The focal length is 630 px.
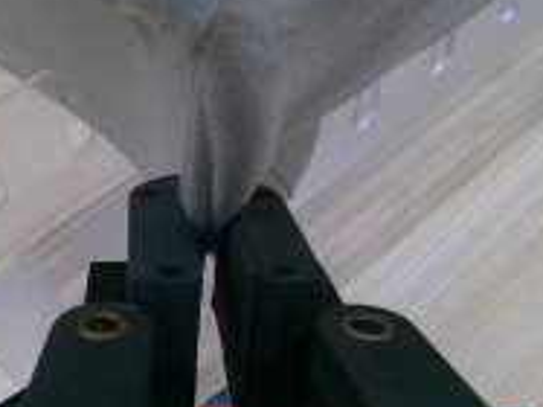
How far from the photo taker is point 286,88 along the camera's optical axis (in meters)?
0.09

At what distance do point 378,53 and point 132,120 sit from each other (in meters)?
0.06

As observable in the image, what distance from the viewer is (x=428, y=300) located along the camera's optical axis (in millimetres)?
221

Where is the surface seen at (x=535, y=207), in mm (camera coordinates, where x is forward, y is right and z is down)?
(243, 92, 2)

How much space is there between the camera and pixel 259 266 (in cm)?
8.6

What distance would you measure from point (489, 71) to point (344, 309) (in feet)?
0.74

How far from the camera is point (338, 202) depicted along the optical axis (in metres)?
0.25

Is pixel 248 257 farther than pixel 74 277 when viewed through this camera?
No

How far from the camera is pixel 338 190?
9.80 inches

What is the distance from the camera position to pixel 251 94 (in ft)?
0.28

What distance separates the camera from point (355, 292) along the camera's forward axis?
0.22m

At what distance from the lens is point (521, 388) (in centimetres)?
20.3

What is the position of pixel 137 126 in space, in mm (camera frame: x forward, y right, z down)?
(142, -31, -18)

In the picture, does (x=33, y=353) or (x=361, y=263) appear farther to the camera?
(x=361, y=263)

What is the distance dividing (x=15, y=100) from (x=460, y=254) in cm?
15.9

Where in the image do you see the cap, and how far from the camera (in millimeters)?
(355,1), 85 millimeters

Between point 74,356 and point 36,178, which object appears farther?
point 36,178

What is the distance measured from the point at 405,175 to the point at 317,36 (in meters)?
0.17
